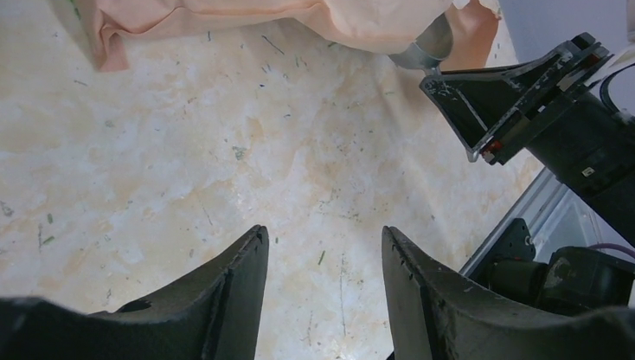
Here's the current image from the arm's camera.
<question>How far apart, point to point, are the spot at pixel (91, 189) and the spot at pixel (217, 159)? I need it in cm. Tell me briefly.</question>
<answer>Estimated: 9.0 centimeters.</answer>
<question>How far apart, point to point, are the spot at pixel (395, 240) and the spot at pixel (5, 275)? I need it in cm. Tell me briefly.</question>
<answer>Estimated: 24.1 centimeters.</answer>
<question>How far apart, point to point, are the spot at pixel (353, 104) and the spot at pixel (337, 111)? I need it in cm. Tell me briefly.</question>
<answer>Estimated: 2.2 centimeters.</answer>
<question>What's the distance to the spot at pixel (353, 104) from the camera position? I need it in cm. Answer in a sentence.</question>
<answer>The depth is 37.8 centimeters.</answer>
